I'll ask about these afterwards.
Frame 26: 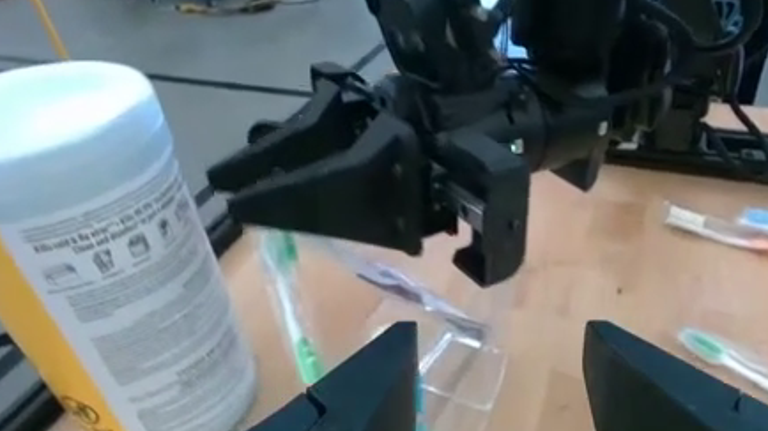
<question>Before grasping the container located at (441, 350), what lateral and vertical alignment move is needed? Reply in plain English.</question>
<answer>1.4 cm to the left and 15.7 cm down in the gripper's own frame.</answer>
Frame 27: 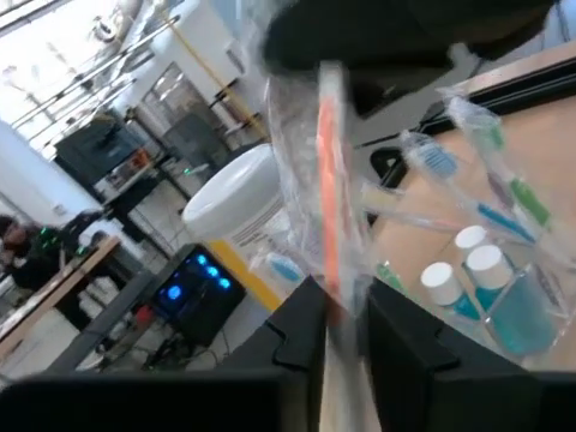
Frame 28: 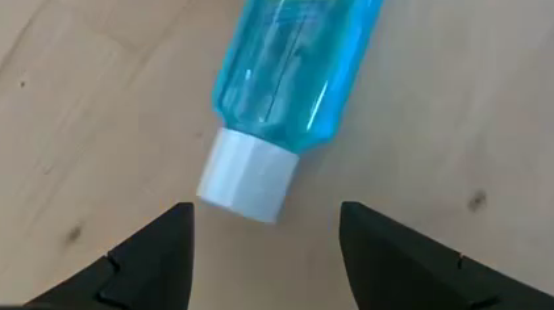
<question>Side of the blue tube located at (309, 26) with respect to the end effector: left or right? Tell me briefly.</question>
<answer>Going by the photo, right.</answer>
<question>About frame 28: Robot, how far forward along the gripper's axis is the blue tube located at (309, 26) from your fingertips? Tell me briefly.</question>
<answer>1.3 cm forward.</answer>
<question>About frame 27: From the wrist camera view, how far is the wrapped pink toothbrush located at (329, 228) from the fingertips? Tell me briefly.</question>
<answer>Around 2.2 cm, I'd say.</answer>
